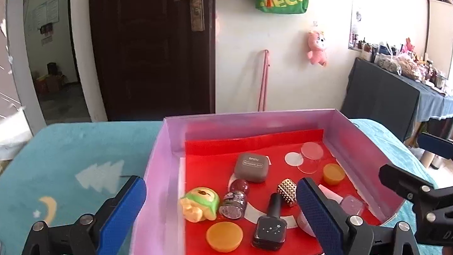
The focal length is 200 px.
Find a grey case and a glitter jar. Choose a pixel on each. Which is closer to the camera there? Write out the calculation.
Grey case: pixel (252, 166), depth: about 26.0 cm
Glitter jar: pixel (235, 201), depth: about 20.4 cm
Comparison: 20.4 < 26.0
Closer to the camera: glitter jar
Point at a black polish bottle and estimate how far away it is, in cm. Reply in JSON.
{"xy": [271, 223], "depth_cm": 17.9}
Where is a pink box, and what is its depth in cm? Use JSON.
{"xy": [155, 175], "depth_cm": 20.7}
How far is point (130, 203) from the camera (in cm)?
8.5
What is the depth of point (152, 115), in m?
1.112
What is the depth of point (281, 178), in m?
0.263
